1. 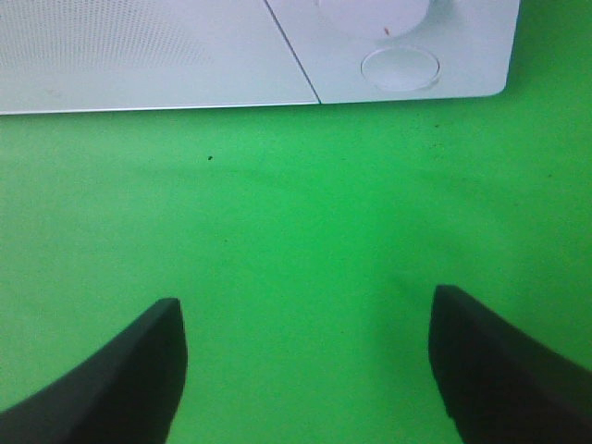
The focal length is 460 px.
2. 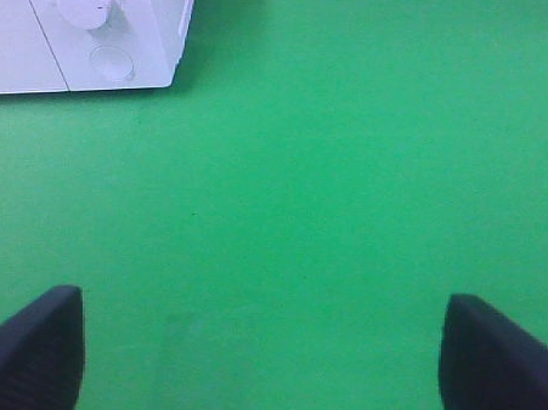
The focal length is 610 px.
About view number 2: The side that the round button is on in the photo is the left.
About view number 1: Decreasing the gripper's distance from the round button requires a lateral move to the right.
